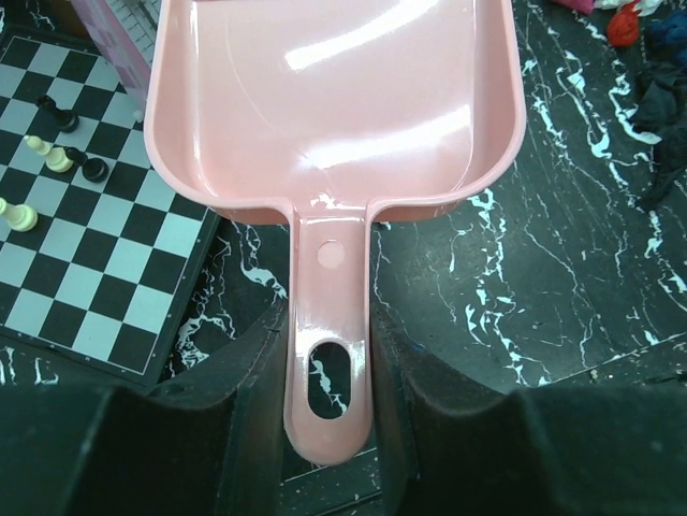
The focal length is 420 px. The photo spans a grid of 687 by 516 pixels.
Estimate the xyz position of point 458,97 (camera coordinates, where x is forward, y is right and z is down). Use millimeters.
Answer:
(175, 52, -69)

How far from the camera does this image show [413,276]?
14.97 inches

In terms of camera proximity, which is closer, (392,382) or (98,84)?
(392,382)

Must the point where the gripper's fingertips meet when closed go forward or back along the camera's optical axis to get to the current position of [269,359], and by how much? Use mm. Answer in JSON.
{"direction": "back", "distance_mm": 58}

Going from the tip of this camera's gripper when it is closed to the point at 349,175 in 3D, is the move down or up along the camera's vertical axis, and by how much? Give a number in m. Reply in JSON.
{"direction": "up", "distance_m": 0.053}

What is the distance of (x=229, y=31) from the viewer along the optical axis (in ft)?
0.60

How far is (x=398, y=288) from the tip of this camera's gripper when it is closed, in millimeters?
237

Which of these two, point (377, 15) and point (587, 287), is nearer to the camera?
point (377, 15)

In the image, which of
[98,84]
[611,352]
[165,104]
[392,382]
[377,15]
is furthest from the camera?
[98,84]

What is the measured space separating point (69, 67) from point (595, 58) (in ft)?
1.78

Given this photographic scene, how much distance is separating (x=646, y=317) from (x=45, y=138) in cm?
58.9

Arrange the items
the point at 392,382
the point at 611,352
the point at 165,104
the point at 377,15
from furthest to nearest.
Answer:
the point at 611,352
the point at 377,15
the point at 165,104
the point at 392,382

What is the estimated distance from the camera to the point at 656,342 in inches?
13.85

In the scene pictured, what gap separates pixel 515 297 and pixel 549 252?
5.3 cm

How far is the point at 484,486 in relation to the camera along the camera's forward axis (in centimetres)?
3.4

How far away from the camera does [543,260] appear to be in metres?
0.38

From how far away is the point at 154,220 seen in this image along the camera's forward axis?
0.39m

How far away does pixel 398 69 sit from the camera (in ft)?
0.58

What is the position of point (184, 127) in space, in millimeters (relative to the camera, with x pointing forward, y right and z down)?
(172, -62, -55)

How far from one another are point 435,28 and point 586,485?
0.620ft

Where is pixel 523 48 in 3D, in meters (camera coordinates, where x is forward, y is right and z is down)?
(0.428, 0.193, -0.218)

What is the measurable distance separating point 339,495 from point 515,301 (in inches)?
8.73

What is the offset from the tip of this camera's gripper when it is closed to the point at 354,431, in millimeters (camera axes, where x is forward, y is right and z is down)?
(-22, 8, 33)

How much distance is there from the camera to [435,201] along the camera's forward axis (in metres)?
0.14

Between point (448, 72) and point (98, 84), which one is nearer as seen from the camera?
point (448, 72)

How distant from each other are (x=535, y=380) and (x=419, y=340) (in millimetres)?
102

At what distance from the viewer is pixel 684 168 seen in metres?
0.37
